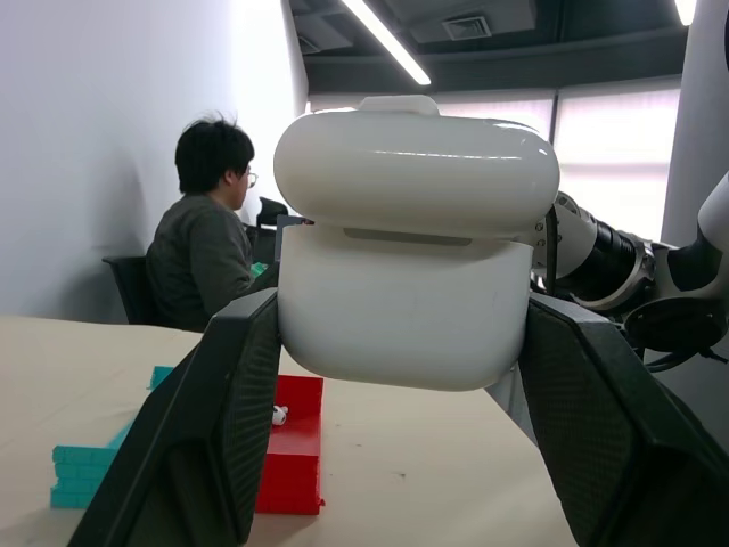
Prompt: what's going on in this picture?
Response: a black gripper is holding a glossy white rounded case above a light wooden table, with red and teal trays on it, a person sitting in the background and a robot arm off to the right.

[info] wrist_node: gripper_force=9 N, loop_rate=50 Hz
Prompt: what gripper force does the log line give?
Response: the log gives a gripper force of 9 N.

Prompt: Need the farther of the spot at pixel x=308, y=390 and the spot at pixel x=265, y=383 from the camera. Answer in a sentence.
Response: Checking the spot at pixel x=308, y=390 against the spot at pixel x=265, y=383, the farther from the camera turns out to be the spot at pixel x=308, y=390.

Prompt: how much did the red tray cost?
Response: can't tell from a photo.

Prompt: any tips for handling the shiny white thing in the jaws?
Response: grip it gently from both sides, since its smooth surface could slip or get scratched.

